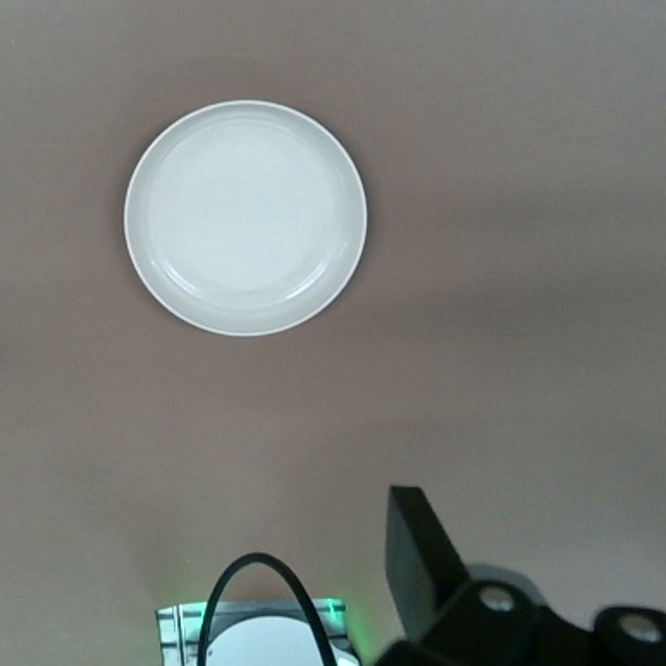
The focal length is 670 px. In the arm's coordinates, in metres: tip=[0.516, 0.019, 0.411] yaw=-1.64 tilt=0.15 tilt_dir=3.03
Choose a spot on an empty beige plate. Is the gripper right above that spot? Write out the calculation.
Empty beige plate: at (246, 215)
Going straight down, the gripper lands at: (226, 201)
Error right in the image: about 0.017 m
Error up in the image: about -0.013 m
Image right, in the arm's axes = (cos(yaw), sin(yaw)) = (cos(-1.64), sin(-1.64)) = (-0.069, -0.998)
Image up, in the arm's axes = (-sin(yaw), cos(yaw)) = (0.998, -0.069)
Move = error right * image right + error up * image up = 0.017 * (-0.069, -0.998) + (-0.013) * (0.998, -0.069) = (-0.014, -0.016) m
Target = tip + move = (0.516, 0.019) + (-0.014, -0.016) = (0.502, 0.003) m
Length of the move = sqrt((-0.014)^2 + (-0.016)^2) = 0.021 m
Lined up (within 0.02 m)? 0.021 >= 0.02, so no
